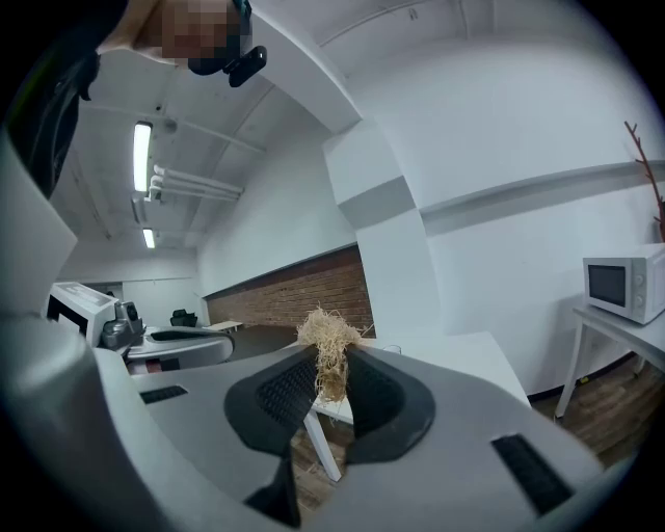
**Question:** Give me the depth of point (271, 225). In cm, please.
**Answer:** Roughly 158.6 cm.

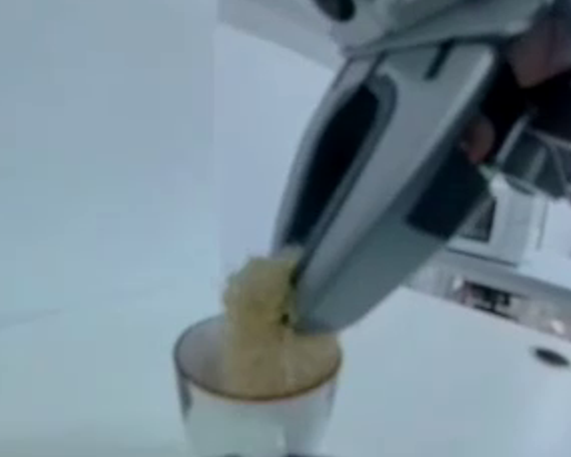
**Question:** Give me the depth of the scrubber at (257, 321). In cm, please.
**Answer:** Roughly 10.0 cm.

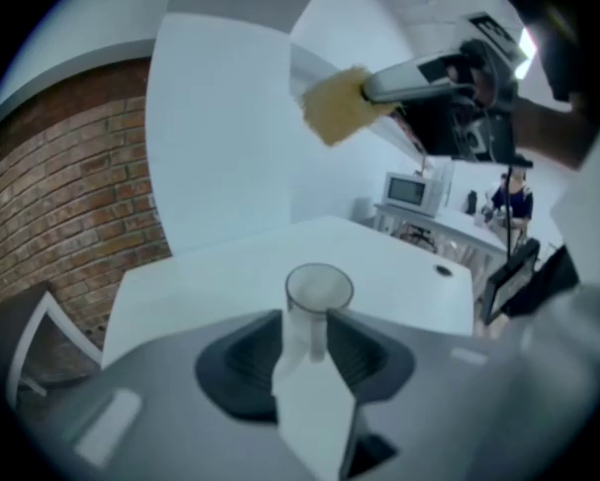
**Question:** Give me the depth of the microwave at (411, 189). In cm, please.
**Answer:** Roughly 90.3 cm.

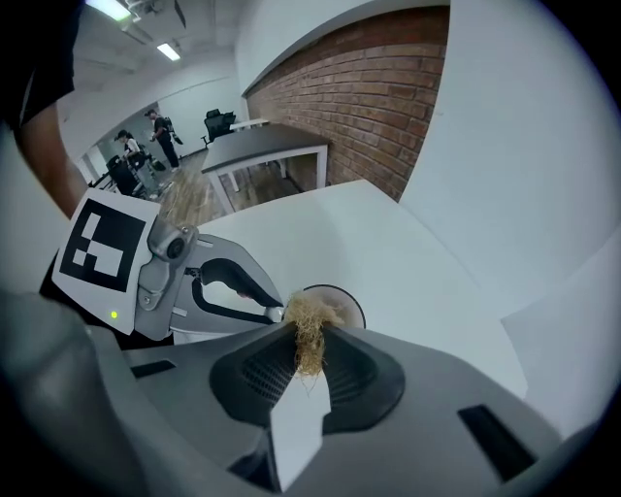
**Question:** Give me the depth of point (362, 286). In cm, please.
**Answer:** Roughly 24.6 cm.

